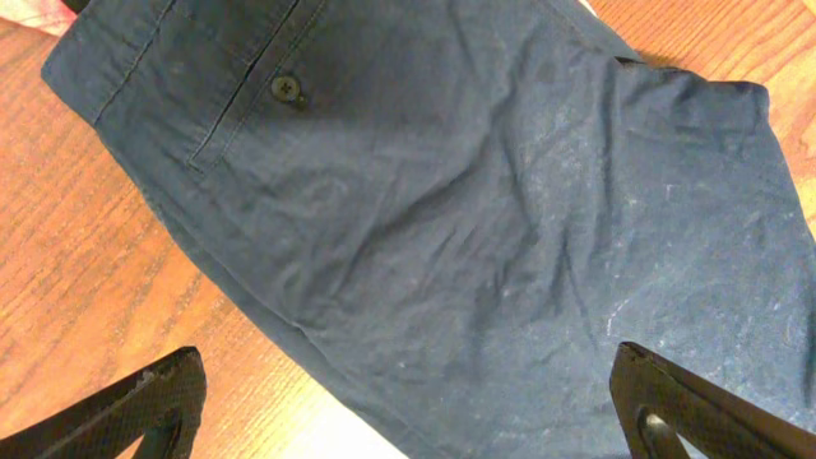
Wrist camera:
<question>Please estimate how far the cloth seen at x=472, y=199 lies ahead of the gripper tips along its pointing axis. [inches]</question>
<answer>6.4</answer>
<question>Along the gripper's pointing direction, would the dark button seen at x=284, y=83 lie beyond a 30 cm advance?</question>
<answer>No.</answer>
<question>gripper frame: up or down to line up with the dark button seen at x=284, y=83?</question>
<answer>up</answer>
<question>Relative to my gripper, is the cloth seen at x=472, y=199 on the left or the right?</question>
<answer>right</answer>
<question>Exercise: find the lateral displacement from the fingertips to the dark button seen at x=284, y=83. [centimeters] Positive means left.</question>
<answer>+6.9</answer>
